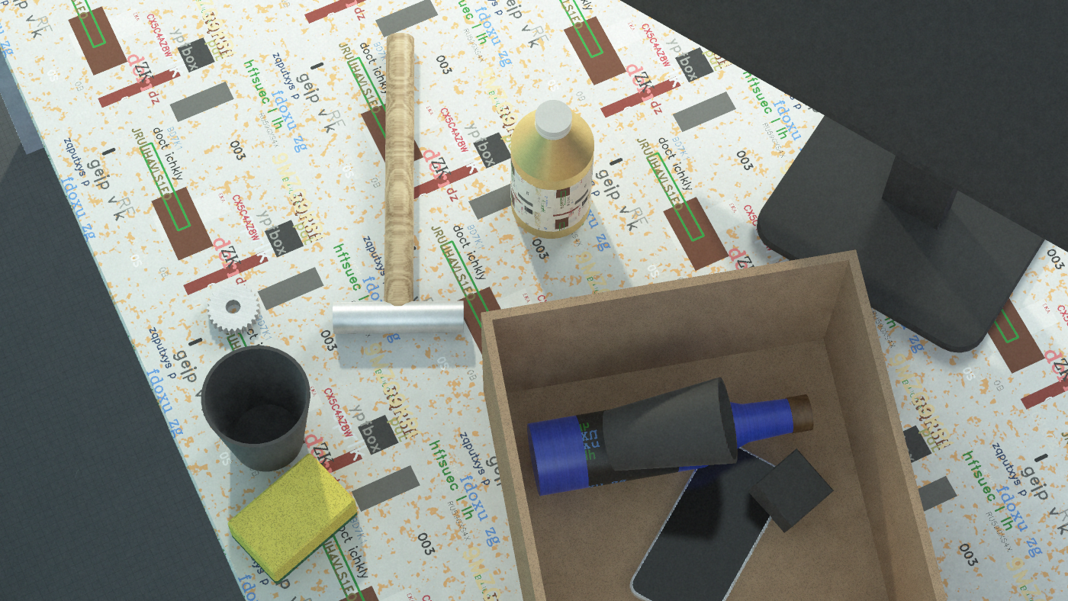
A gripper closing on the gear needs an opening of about 0.04 m.
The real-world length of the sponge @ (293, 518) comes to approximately 0.09 m.
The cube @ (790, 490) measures 0.05 m across.
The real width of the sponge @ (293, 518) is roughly 0.06 m.
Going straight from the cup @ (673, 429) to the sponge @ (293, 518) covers 0.32 m.
